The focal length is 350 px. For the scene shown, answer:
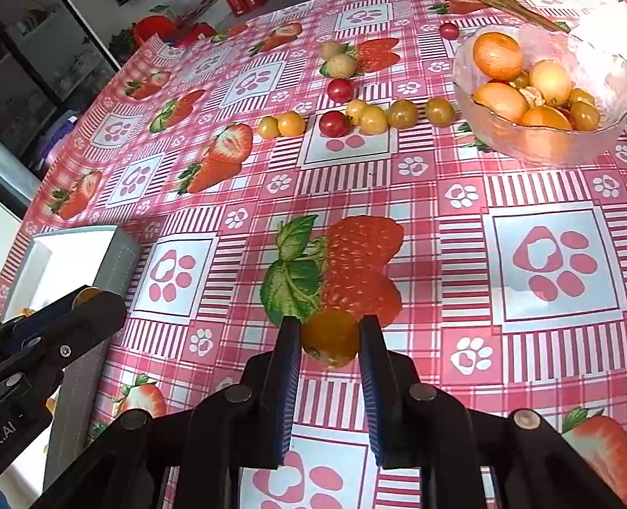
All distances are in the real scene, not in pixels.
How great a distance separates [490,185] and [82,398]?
1.046ft

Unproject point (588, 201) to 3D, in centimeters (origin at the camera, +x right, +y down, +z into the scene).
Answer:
(16.0, -2.9, 15.4)

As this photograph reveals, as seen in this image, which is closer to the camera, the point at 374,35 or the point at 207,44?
the point at 374,35

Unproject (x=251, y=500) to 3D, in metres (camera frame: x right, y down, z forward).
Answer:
(-0.033, 0.128, 0.145)

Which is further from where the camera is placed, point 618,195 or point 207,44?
point 207,44

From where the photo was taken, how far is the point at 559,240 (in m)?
0.15

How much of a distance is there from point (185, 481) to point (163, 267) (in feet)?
0.75

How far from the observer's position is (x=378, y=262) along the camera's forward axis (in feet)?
0.62

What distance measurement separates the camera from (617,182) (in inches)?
5.88

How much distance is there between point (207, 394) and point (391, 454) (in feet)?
0.51

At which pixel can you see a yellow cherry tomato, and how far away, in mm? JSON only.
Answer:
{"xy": [331, 337], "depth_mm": 113}

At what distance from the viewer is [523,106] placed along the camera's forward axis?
0.17m

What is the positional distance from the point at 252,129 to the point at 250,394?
0.921 ft

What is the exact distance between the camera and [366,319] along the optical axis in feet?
0.37

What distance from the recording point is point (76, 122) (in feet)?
3.77

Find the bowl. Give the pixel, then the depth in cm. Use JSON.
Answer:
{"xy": [542, 97], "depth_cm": 17.6}

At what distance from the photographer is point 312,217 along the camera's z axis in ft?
0.74

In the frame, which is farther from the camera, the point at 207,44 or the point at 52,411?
the point at 207,44

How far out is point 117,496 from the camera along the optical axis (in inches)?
1.70
